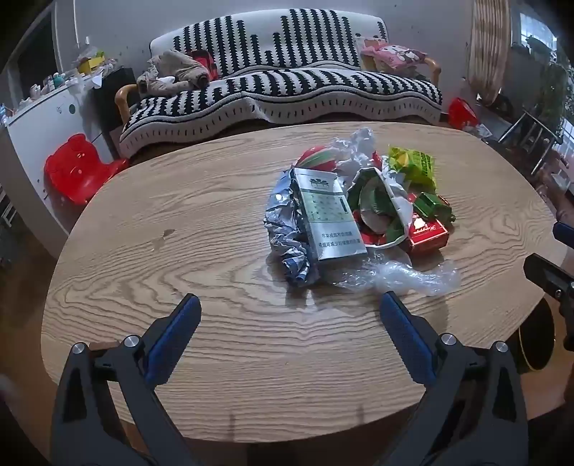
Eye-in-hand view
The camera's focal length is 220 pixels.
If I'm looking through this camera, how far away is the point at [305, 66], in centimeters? 104.8 centimeters
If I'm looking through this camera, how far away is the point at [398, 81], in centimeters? 79.4 centimeters
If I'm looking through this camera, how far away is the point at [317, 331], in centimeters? 18.5 centimeters
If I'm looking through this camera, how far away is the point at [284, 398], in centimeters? 14.5 centimeters
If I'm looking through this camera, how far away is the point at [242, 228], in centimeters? 27.4 centimeters
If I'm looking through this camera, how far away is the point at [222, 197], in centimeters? 31.8 centimeters
